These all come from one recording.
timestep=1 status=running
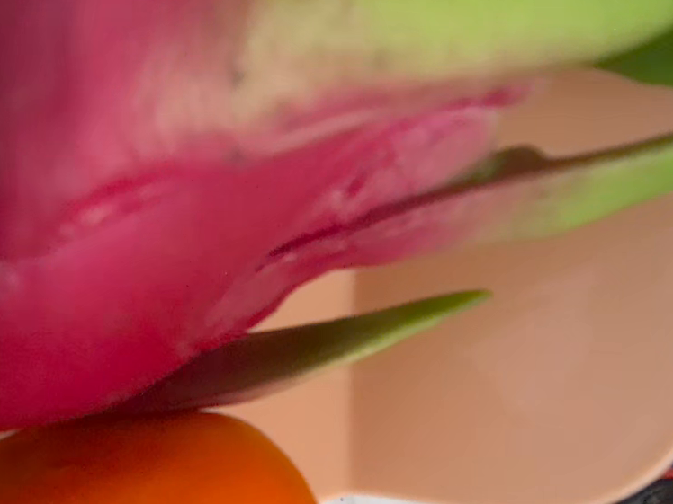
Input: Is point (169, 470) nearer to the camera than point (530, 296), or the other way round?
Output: point (169, 470)
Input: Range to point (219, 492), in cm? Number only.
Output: 6.5
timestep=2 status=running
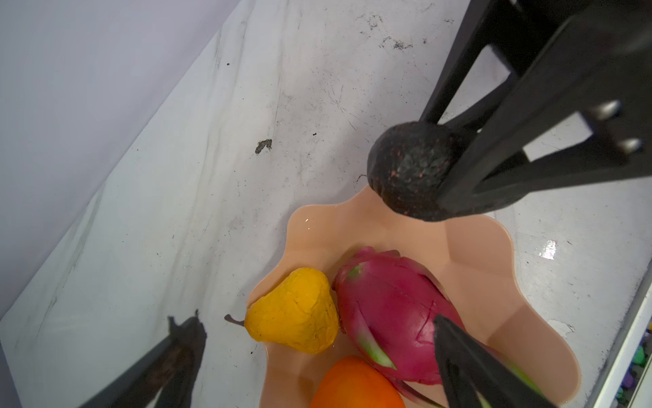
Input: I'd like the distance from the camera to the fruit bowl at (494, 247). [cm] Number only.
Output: 19.0
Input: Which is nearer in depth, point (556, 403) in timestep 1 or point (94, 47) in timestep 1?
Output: point (94, 47) in timestep 1
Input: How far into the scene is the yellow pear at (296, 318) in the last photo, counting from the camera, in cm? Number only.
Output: 19.5
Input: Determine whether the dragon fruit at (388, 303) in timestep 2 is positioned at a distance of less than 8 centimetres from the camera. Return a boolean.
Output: false
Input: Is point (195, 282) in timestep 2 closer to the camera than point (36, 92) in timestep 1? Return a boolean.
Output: false
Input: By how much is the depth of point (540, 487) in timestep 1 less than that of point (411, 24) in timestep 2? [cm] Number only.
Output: 24.3
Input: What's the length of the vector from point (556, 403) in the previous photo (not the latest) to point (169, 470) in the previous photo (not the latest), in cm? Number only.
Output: 6.7
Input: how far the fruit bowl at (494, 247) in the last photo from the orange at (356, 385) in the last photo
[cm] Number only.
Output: 15.1
